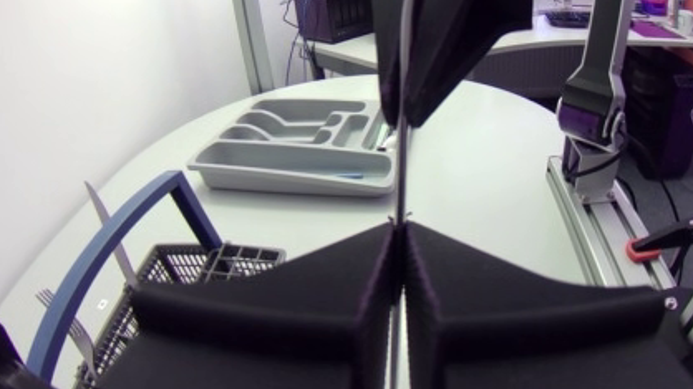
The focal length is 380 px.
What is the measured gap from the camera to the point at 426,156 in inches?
24.69

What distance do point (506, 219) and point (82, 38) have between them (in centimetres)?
90.6

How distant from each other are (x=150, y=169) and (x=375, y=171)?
0.504 meters

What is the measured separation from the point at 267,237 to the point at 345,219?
11.3 cm

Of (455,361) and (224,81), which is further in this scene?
(224,81)

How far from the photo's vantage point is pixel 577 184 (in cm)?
40.5

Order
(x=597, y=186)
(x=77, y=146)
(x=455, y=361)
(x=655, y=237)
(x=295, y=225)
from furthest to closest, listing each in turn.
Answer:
1. (x=77, y=146)
2. (x=295, y=225)
3. (x=597, y=186)
4. (x=655, y=237)
5. (x=455, y=361)

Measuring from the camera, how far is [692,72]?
110.3 cm

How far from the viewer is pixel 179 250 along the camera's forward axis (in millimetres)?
342

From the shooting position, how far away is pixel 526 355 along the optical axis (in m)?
0.039

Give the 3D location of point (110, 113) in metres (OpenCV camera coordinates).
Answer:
(-0.574, -0.165, 0.761)

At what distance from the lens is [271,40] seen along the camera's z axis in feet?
4.841

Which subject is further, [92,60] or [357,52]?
[357,52]

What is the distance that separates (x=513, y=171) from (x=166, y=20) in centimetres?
98.2

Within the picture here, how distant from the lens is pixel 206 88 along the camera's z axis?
3.766 ft

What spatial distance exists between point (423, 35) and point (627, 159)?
2107 millimetres

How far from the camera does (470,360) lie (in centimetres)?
4.1

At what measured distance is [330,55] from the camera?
1.326 metres

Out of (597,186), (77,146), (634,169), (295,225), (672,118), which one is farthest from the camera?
(634,169)

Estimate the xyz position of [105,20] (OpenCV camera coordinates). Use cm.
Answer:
(-59.6, -37.5, 69.3)

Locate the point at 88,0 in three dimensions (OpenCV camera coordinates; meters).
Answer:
(-0.615, -0.399, 0.628)

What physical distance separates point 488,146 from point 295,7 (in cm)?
115.9

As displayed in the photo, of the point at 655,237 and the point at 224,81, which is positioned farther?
the point at 224,81
